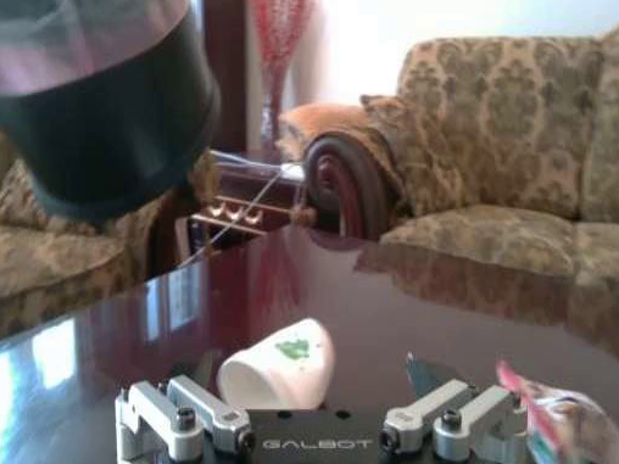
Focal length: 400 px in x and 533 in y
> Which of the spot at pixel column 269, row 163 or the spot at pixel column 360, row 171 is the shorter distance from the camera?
The spot at pixel column 360, row 171.
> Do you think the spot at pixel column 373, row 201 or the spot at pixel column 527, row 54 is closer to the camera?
The spot at pixel column 373, row 201.
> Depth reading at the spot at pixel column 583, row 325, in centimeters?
Approximately 58 cm.
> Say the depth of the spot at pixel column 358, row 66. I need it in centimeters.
Approximately 229 cm.
